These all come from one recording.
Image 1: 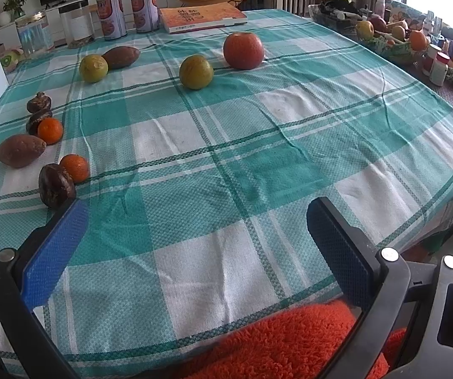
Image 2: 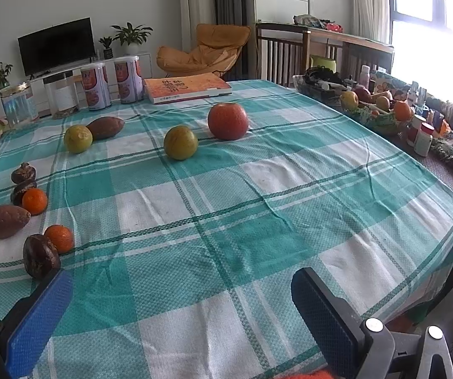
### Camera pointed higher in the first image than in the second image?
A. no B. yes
A

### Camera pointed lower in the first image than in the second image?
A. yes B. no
A

